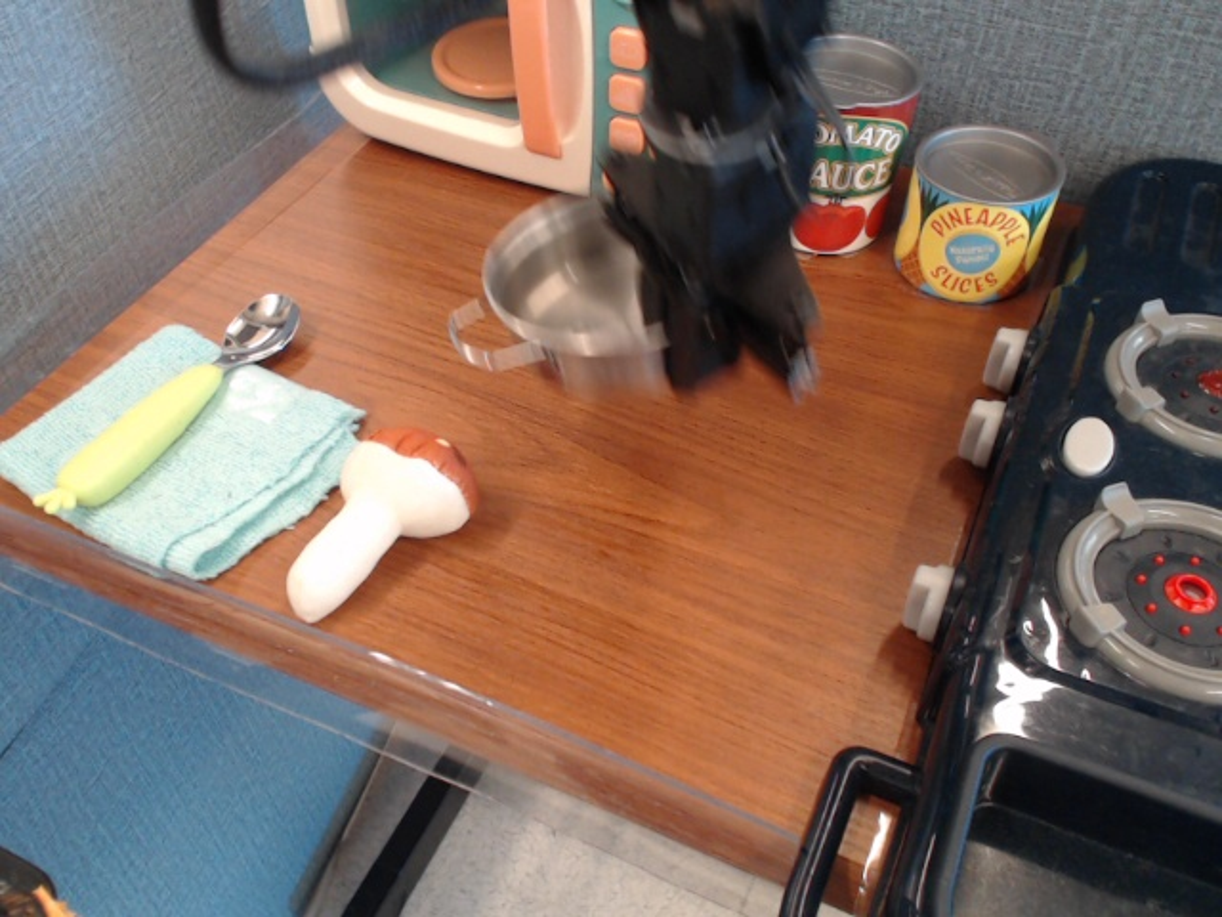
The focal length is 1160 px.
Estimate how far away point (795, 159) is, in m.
0.354
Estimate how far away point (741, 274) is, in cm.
36.0
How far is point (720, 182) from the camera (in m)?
0.339
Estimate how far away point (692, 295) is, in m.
0.392
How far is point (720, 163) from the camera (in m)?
0.328
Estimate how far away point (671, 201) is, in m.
0.359
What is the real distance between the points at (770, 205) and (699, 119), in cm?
4.5
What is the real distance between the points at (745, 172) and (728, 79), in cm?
3.7
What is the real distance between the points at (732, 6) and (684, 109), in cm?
3.1
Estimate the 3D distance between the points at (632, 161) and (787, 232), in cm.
6.2
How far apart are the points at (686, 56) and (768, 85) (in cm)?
2.4
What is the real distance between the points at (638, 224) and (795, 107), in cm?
8.0
